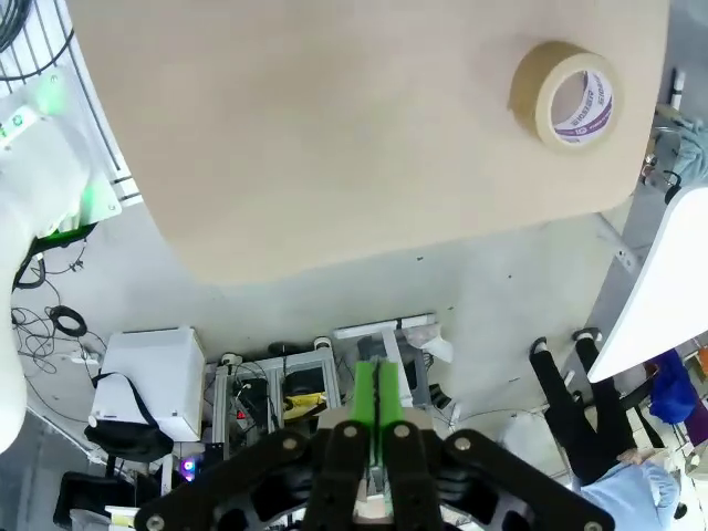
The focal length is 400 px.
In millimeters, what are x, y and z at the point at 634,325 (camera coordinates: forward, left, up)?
(735, -637, -116)

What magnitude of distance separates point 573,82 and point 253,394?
1.882 meters

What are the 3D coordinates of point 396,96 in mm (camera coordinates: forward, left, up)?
(329, -38, 160)

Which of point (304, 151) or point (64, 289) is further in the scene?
point (64, 289)

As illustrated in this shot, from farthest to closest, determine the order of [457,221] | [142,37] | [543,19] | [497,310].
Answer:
[497,310] > [457,221] > [543,19] > [142,37]

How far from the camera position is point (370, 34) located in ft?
0.943

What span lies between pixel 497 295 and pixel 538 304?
326 mm

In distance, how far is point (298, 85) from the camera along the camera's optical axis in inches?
12.21

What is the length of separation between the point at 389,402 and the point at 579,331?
273.3 cm

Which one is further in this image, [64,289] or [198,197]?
[64,289]

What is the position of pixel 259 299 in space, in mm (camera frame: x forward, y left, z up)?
(1732, 423, -109)

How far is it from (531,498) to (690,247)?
0.815m

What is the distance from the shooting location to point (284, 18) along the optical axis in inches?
10.55

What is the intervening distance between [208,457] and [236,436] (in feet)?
0.661

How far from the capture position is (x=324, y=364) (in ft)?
5.929

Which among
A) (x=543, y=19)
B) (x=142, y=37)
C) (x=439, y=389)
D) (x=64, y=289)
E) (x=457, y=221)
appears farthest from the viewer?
(x=439, y=389)

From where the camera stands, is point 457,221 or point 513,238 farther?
point 513,238

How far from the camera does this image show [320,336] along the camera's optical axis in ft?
6.412

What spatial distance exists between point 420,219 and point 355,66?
0.184 m

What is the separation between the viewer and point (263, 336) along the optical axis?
1.902 meters

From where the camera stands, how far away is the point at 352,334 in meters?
1.872

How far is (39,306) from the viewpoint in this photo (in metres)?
1.590

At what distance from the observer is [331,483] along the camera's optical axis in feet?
0.265
